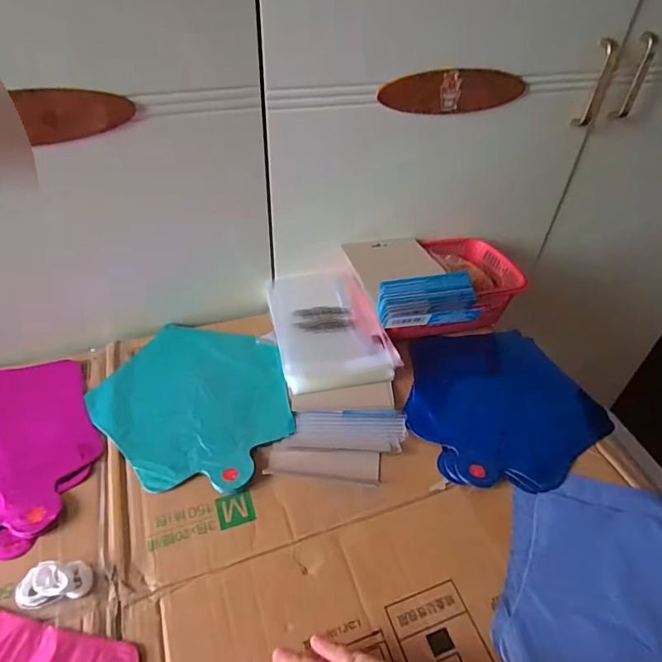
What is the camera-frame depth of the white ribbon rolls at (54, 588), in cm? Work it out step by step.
Edge pixels: (14, 592), (93, 572)
Actual size across the view ≈ 6.6 cm
Size in pixels = sqrt((93 - 14)^2 + (592 - 572)^2) = 81 px
Focal length ≈ 470 px
Depth = focal length * actual size / size in pixels = 470 * 6.6 / 81 = 38.3 cm
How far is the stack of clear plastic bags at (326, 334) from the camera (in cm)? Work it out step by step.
Edge pixels: (319, 273), (343, 388)
Actual size across the view ≈ 15.6 cm
Size in pixels = sqrt((343 - 319)^2 + (388 - 273)^2) = 117 px
Depth = focal length * actual size / size in pixels = 470 * 15.6 / 117 = 62.7 cm
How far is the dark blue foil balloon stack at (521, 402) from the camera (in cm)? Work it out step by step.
Edge pixels: (406, 421), (613, 423)
Actual size across the view ≈ 24.8 cm
Size in pixels = sqrt((613 - 406)^2 + (423 - 421)^2) = 207 px
Depth = focal length * actual size / size in pixels = 470 * 24.8 / 207 = 56.3 cm
